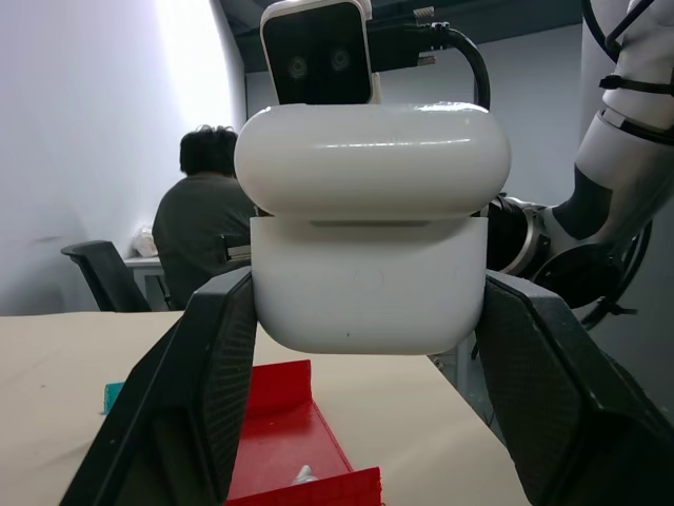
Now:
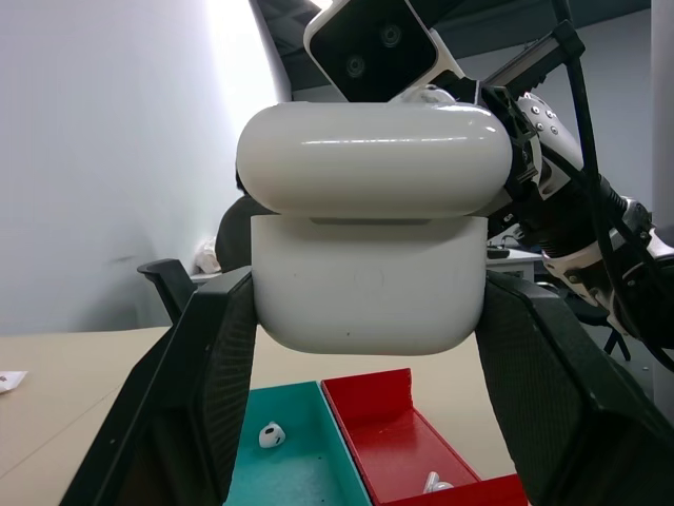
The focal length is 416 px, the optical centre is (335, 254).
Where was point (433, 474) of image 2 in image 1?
[305, 467]
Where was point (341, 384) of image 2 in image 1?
hidden
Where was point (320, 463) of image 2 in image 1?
hidden
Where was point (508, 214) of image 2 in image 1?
hidden
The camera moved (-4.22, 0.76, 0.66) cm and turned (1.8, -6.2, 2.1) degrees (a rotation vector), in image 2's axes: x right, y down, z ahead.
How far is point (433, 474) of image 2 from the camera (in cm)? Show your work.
Match in image 1: (305, 467)
Lens distortion: small
With the camera's turn undone = (305, 467) rotated by (-1.8, 6.2, -2.1) degrees = (358, 484)
Disparity in x = 358 - 433 = -75 px
Pixels from centre = 358 - 335 = 23 px
Depth = (focal length · move right - pixels from centre · move ahead) / disparity = (416 · (-4.22) - 23 · 0.66) / (-75) = (-1755.52 - 15.18) / (-75) = -1770.7 / (-75) = 23.6 cm
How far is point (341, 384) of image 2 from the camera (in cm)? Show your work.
Match in image 1: hidden, so can't triangulate
Depth ≈ 32.4 cm
